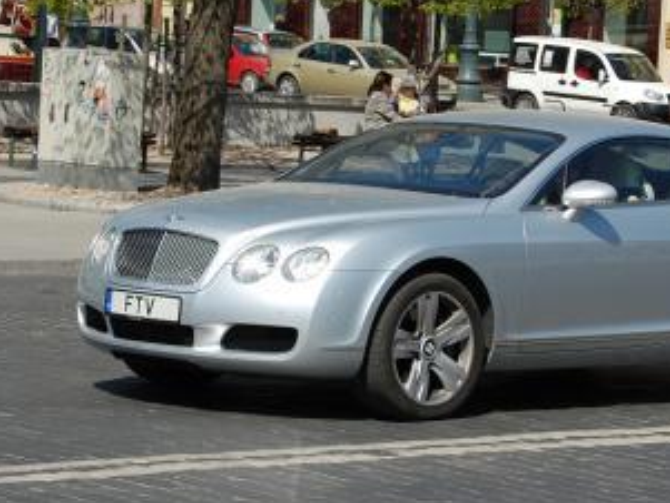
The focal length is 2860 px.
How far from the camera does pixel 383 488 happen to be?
1088 centimetres

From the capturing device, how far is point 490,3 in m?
48.3

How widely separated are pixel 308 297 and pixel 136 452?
135 cm

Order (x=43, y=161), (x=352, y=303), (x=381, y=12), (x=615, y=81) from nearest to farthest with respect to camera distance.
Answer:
(x=352, y=303)
(x=43, y=161)
(x=615, y=81)
(x=381, y=12)

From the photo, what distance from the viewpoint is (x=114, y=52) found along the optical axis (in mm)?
28445

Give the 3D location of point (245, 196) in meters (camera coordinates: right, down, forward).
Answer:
(-0.41, -0.25, 13.31)

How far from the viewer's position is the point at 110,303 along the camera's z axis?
13004 mm

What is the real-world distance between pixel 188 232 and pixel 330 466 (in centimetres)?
180

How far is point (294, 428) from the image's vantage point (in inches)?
492

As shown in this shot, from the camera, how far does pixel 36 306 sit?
18.3 meters

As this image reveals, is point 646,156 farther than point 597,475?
Yes

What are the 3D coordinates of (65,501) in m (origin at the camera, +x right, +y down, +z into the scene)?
(-0.96, 0.89, 10.18)

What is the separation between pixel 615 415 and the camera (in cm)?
1374

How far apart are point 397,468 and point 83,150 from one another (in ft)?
56.6

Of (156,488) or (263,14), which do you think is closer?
(156,488)

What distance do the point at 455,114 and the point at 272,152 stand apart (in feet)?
87.8

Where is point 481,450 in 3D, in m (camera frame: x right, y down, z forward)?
(0.62, 0.84, 12.09)

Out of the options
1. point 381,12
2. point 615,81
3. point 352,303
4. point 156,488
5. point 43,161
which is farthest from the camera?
point 381,12

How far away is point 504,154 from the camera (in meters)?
13.7

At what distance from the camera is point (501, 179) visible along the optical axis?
532 inches

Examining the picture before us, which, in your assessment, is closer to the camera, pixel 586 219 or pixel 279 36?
pixel 586 219

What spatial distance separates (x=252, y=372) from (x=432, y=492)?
1952 millimetres

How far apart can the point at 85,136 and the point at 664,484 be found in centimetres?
1737
